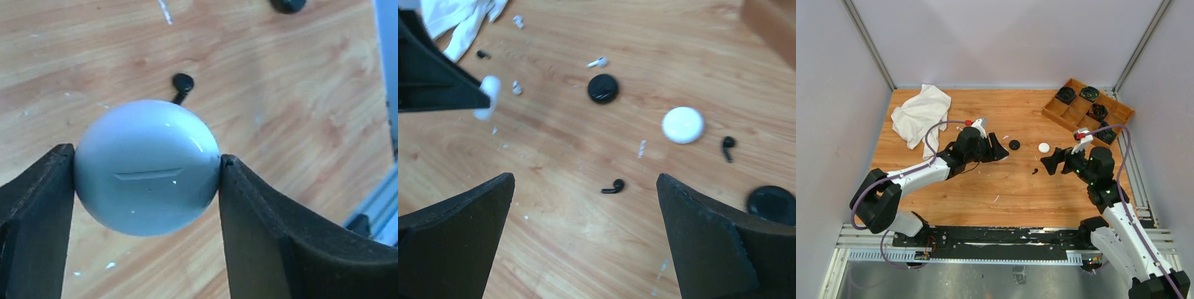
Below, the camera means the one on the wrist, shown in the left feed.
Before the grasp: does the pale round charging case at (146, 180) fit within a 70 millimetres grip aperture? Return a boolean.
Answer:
true
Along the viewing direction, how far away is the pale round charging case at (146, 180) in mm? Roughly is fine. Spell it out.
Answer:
one hundred thirty millimetres
